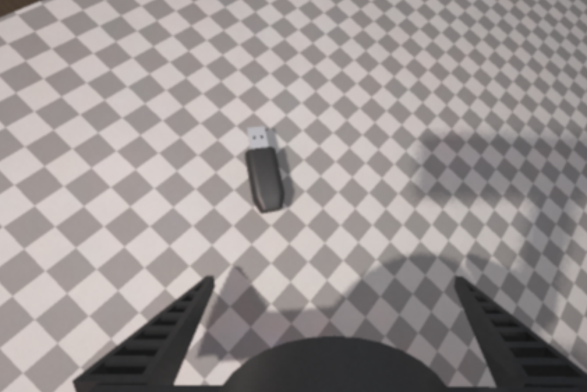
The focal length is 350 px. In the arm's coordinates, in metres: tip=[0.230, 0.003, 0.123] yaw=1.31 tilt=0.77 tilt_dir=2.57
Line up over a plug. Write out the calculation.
Plug: at (263, 172)
Spot straight below the gripper: (317, 285)
Gap right in the image ≈ -0.028 m
Gap up in the image ≈ 0.048 m
Image right, in the arm's axes = (cos(yaw), sin(yaw)) = (cos(1.31), sin(1.31)) = (0.258, 0.966)
Image up, in the arm's axes = (-sin(yaw), cos(yaw)) = (-0.966, 0.258)
Move = gap right · image right + gap up · image up = -0.028 · (0.258, 0.966) + 0.048 · (-0.966, 0.258) = (-0.054, -0.015) m
Target = tip + move = (0.230, 0.003) + (-0.054, -0.015) = (0.176, -0.012) m
Length of the move = √((-0.054)² + (-0.015)²) = 0.056 m
Lined up before moving (within 0.02 m)? 0.056 ≥ 0.02, so no
